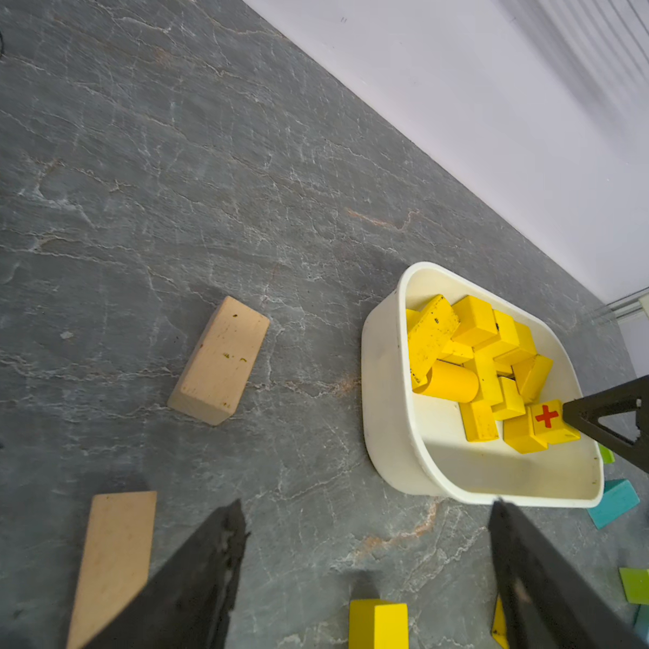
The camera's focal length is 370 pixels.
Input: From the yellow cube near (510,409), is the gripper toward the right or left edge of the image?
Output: Left
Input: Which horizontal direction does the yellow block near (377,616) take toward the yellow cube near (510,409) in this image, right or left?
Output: Right
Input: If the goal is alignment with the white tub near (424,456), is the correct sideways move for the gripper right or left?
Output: Right
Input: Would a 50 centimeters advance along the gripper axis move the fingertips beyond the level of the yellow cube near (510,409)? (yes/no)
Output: Yes
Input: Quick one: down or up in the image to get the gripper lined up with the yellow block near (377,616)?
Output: Down
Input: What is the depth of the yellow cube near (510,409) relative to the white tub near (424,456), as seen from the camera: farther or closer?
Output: Farther
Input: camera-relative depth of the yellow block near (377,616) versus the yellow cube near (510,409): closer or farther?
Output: Closer
